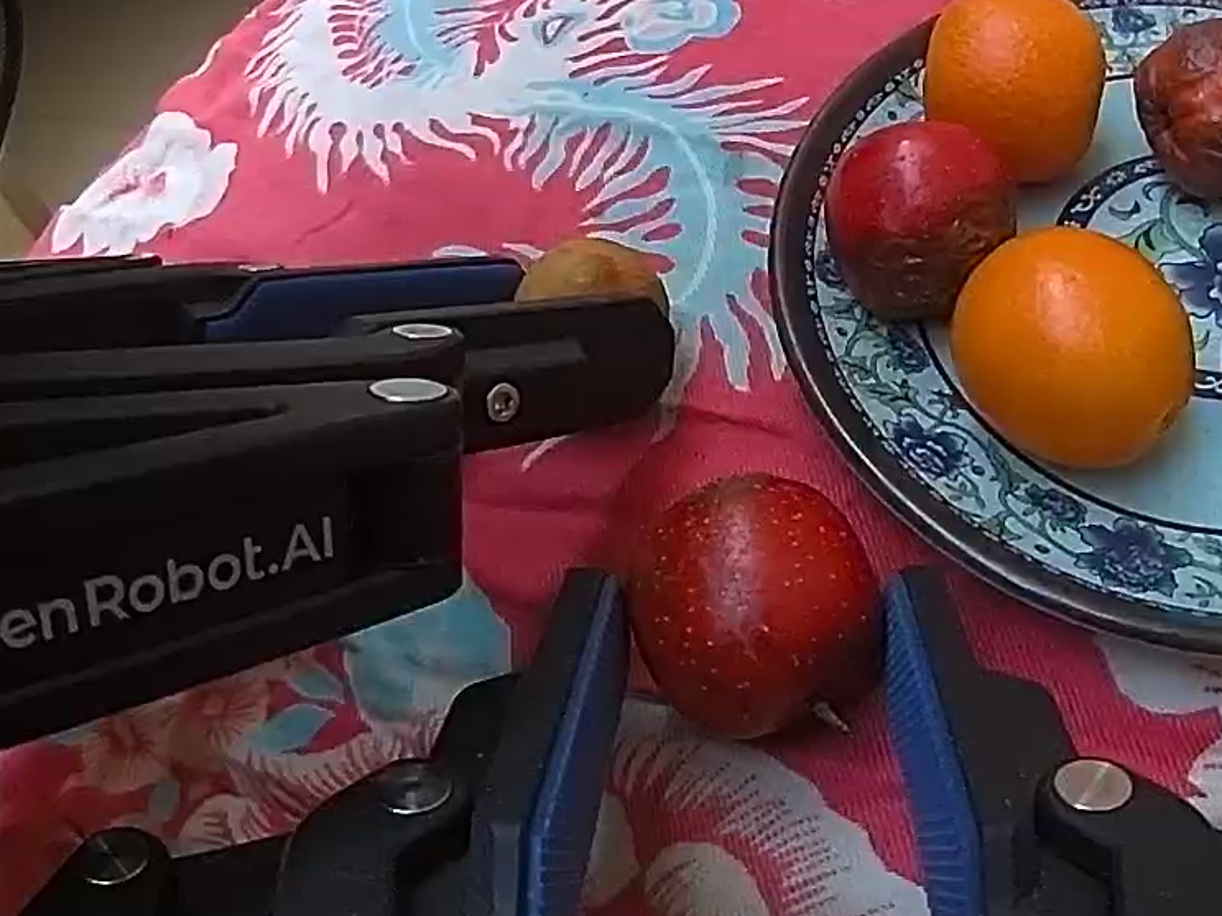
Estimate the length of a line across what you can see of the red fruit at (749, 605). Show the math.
Actual size ~ 3.3 cm
Opposite edges: (749, 474), (749, 740)
Size in pixels = 740 - 474 = 266 px
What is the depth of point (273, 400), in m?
0.078
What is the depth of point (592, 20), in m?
0.245
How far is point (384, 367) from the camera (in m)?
0.098
